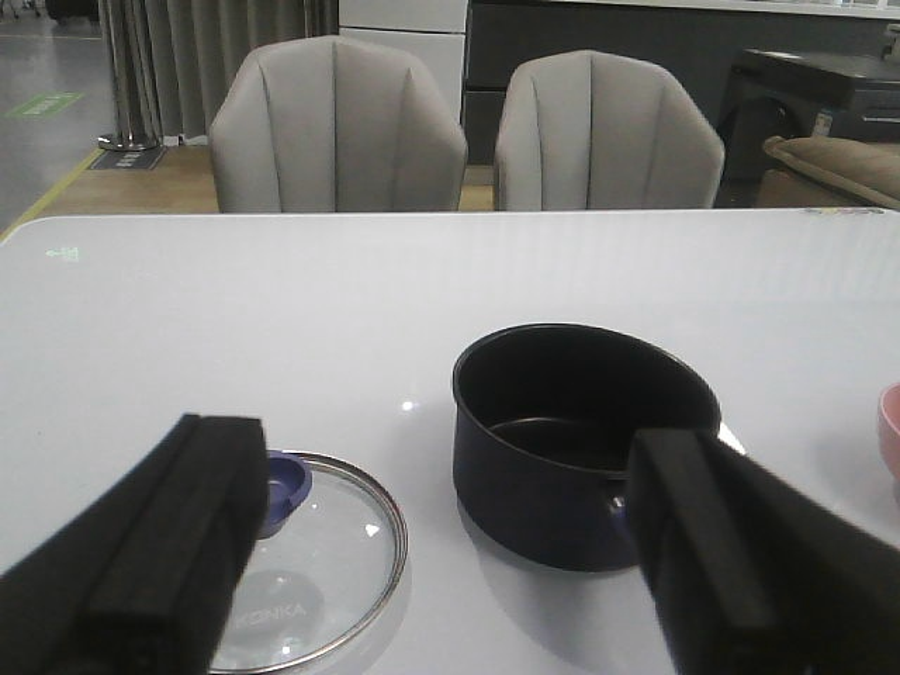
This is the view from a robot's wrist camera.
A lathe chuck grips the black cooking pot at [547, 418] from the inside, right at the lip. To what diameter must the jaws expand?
Approximately 0.16 meters

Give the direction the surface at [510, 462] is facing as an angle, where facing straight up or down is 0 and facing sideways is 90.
Approximately 84°

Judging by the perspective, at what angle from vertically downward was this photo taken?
Approximately 60°

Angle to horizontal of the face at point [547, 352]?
Approximately 85°

